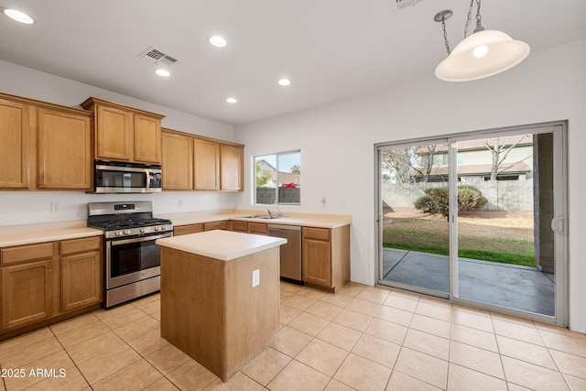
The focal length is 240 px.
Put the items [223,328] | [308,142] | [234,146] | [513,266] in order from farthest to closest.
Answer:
1. [234,146]
2. [308,142]
3. [513,266]
4. [223,328]

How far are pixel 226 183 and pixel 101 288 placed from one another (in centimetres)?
249

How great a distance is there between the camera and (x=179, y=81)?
312 cm

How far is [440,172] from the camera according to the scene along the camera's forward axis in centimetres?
310

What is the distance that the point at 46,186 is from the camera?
2660 millimetres

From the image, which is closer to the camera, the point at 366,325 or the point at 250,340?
the point at 250,340

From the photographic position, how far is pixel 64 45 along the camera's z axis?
2.36m

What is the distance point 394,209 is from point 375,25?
2.29 meters

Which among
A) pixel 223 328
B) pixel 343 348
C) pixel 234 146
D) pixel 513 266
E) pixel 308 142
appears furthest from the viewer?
pixel 234 146

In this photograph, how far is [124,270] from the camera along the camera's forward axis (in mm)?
2941

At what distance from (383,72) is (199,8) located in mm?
2071

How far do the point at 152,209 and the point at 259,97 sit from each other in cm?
240

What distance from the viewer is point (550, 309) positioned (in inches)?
101

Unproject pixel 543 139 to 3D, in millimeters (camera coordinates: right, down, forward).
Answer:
(2613, -583, 2555)

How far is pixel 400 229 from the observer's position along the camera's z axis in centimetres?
349

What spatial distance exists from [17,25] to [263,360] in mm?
3491

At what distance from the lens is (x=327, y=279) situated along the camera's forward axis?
128 inches

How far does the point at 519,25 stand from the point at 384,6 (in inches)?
49.6

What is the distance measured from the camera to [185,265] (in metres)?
1.99

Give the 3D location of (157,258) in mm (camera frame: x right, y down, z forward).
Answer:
(-1798, 841, 3260)

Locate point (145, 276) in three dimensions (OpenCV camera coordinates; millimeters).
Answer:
(-1885, 1039, 3121)

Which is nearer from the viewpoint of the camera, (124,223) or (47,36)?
(47,36)

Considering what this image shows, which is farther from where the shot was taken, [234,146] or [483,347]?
[234,146]
